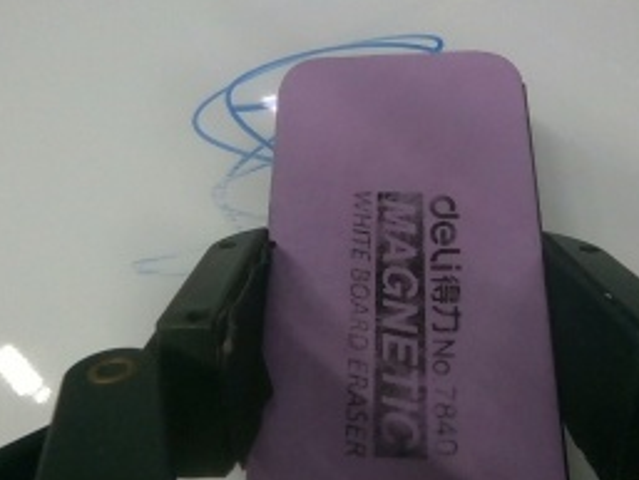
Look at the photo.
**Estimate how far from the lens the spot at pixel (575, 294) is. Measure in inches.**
3.0 inches

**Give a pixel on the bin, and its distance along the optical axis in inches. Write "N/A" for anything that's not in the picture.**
N/A

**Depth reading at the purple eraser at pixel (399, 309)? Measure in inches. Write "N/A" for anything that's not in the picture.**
3.3 inches

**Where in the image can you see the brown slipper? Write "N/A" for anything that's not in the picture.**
N/A

